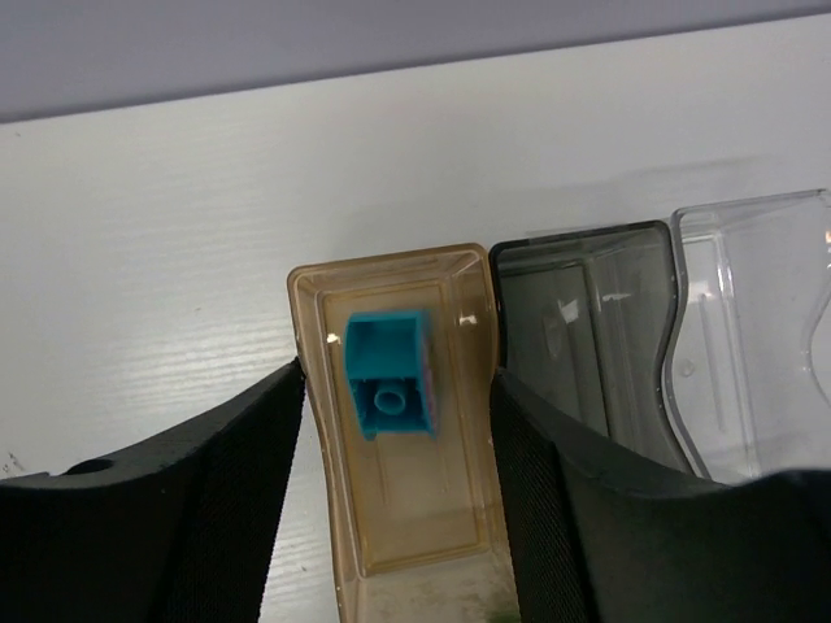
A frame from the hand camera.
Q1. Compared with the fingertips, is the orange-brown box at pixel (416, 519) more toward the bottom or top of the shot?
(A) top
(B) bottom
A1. (B) bottom

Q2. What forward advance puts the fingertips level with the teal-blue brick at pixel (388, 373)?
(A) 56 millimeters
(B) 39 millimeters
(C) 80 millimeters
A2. (B) 39 millimeters

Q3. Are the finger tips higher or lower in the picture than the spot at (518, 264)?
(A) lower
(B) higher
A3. (A) lower

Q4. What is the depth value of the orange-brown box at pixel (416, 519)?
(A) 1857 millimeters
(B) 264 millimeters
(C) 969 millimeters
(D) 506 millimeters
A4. (B) 264 millimeters

